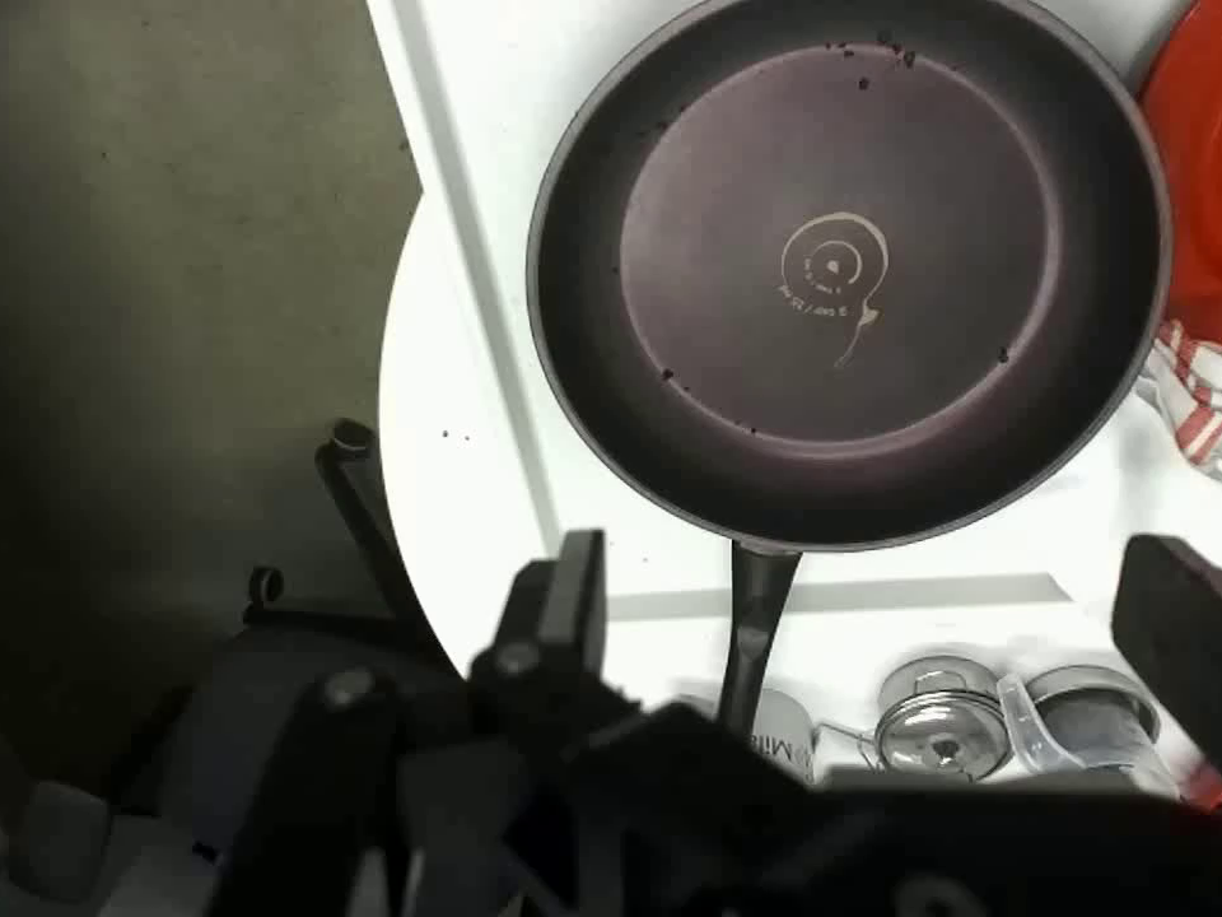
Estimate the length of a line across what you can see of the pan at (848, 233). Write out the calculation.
True size ≈ 31.2 cm
Edge pixels: (606, 464), (1092, 48)
Size in the image = √((1092 − 606)² + (464 − 48)²) = 640 px
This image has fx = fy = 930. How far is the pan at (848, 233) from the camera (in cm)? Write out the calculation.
Distance from the camera = focal length × true size ÷ size in the image = 930 × 31.2 ÷ 640 = 45.3 cm
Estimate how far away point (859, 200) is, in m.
0.491
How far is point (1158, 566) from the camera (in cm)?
14.9
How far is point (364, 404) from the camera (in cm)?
157.0
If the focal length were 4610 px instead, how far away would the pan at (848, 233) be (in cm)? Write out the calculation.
Distance from the camera = focal length × true size ÷ size in the image = 4610 × 31.2 ÷ 640 = 224.7 cm
